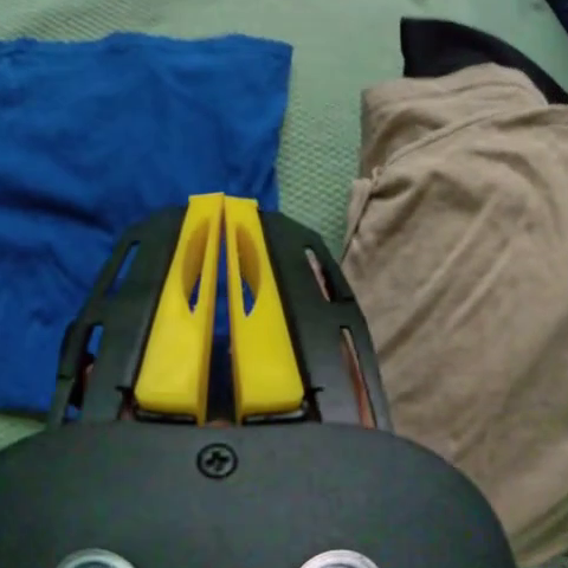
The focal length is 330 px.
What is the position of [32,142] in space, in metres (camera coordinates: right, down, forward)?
(-0.231, -0.121, 0.225)

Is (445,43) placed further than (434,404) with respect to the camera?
Yes

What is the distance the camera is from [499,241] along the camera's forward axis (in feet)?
0.533

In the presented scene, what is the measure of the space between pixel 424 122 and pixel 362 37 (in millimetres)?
232

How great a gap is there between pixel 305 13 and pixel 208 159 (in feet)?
0.808

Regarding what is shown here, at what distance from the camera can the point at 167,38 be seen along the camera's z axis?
26.1 centimetres

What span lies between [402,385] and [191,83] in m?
0.301

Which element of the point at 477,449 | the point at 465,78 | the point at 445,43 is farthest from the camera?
the point at 445,43

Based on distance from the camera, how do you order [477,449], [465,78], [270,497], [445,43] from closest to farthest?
[270,497]
[477,449]
[465,78]
[445,43]

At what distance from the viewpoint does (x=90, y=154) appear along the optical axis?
24.2cm

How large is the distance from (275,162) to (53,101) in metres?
0.226

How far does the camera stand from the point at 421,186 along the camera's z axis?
190mm

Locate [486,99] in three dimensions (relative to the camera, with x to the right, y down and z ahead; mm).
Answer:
(153, -121, 191)

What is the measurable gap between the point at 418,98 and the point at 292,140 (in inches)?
5.14

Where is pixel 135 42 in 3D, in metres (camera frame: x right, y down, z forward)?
(-0.147, -0.241, 0.249)

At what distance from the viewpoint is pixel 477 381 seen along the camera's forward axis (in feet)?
0.516

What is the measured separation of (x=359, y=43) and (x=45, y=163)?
1.268 feet

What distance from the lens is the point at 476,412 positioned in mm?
155

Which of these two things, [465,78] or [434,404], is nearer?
[434,404]

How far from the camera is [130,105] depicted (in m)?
0.249

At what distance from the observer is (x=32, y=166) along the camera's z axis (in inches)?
8.98

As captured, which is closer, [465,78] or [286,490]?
[286,490]

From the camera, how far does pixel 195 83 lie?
0.265 m
